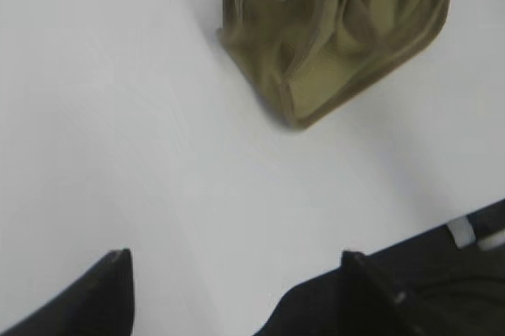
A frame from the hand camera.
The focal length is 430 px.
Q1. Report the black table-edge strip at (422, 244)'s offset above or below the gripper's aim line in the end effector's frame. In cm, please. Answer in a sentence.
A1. For the arm to point straight at the black table-edge strip at (422, 244), its up/down shift in gripper coordinates is 15 cm down.

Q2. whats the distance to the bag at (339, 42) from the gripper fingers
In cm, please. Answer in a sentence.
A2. The bag at (339, 42) is 37 cm away.

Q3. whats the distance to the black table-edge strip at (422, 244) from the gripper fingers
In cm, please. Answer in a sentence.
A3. The black table-edge strip at (422, 244) is 37 cm away.

